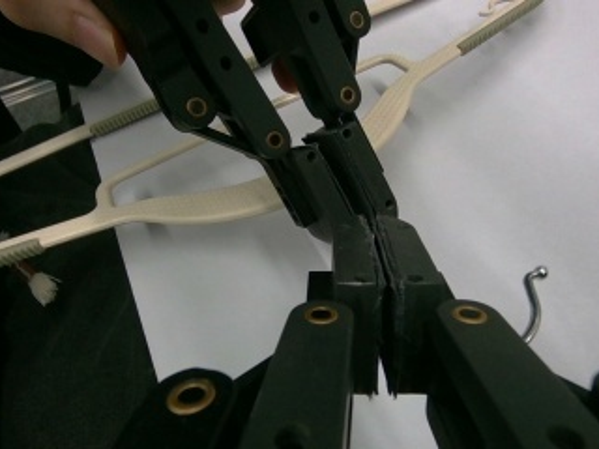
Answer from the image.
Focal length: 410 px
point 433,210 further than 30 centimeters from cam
No.

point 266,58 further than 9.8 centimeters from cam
Yes.

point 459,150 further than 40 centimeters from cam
No.

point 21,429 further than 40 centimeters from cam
No.

